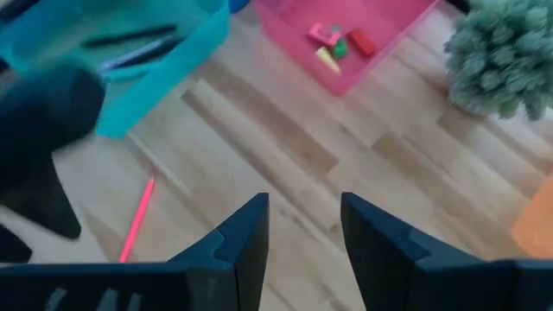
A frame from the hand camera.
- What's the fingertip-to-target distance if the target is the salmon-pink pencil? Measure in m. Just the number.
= 0.324
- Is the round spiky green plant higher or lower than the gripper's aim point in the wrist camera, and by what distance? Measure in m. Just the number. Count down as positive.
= -0.064
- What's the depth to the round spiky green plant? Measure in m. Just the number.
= 0.304
